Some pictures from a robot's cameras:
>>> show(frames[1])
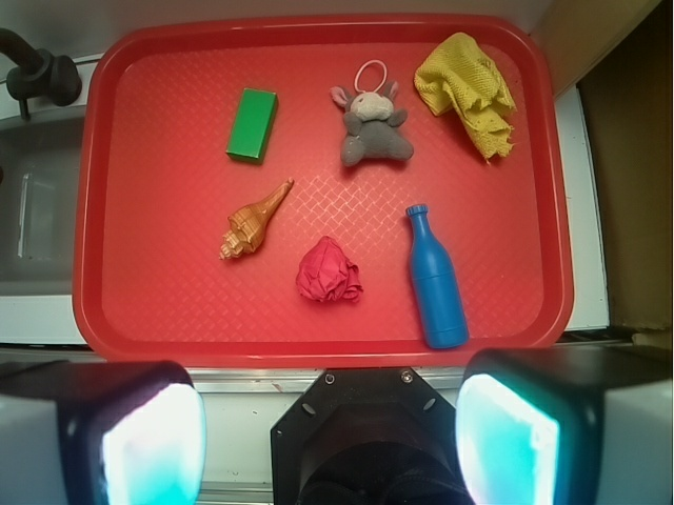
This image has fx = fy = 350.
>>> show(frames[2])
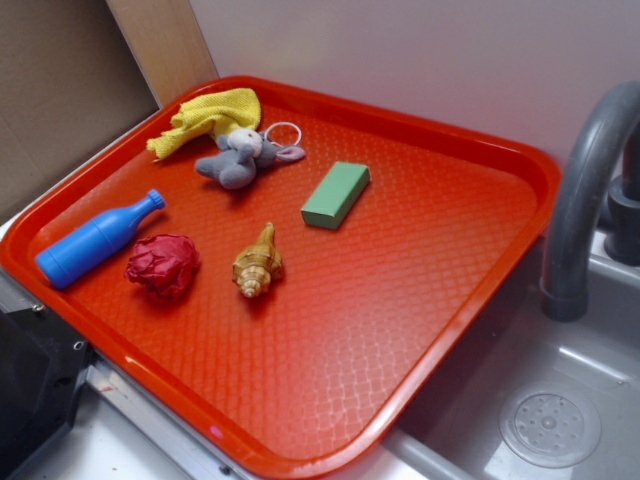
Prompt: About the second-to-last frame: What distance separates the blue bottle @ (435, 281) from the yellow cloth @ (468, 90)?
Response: 15.6 cm

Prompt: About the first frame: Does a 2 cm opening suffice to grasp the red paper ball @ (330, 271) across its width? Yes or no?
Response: no

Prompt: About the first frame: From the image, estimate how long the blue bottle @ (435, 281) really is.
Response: 11.3 cm

